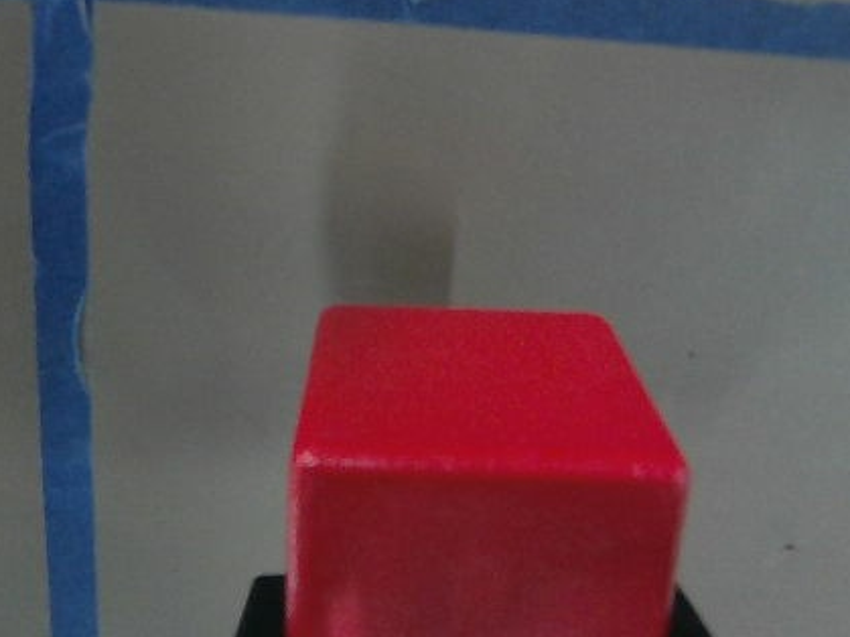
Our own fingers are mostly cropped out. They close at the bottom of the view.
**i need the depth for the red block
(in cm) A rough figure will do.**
About 12 centimetres

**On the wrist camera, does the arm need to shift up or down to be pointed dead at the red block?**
Up

